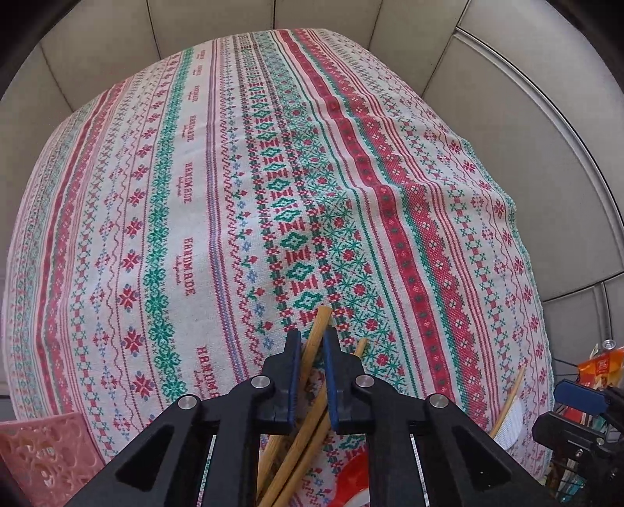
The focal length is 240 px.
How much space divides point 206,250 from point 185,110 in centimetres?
17.4

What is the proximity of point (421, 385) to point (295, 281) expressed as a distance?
105 mm

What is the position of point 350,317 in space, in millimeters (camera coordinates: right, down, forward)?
(22, 25, 139)

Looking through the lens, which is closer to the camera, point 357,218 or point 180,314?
point 180,314

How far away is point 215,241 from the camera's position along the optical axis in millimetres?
141

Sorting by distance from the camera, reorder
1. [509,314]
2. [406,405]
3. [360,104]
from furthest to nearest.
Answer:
[360,104]
[509,314]
[406,405]

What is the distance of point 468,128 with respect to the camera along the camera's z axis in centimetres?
49.4

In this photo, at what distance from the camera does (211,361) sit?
0.401 feet

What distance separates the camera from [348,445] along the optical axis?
11.7 centimetres

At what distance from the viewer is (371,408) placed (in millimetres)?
69

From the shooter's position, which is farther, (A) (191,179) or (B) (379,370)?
(A) (191,179)

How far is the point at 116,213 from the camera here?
14.5 centimetres

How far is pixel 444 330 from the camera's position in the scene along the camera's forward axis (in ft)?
0.467

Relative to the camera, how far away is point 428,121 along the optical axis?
204mm

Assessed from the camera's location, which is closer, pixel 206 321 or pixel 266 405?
pixel 266 405

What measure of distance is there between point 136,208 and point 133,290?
0.070 m

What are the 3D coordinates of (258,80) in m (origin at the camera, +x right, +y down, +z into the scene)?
(-0.062, -0.218, 0.201)

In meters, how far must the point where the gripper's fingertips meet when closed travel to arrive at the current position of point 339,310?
0.022

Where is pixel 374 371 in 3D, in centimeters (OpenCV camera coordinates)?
(3.6, 5.8, 13.1)

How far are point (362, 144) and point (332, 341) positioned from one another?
0.541 ft

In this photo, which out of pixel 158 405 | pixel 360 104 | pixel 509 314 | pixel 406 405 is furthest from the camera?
pixel 360 104

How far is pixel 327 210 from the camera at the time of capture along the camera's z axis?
0.149m

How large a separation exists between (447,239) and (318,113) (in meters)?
0.161

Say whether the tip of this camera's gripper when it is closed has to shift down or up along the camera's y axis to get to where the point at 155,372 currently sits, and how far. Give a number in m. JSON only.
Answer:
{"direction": "down", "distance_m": 0.025}

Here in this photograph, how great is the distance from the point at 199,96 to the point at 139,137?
80 millimetres

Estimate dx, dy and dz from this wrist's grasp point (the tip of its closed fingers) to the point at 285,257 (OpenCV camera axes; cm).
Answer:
(-1.6, -4.4, 1.0)

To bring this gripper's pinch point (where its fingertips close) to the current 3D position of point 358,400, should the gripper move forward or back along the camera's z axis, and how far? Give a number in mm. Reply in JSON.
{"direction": "back", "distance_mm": 57}
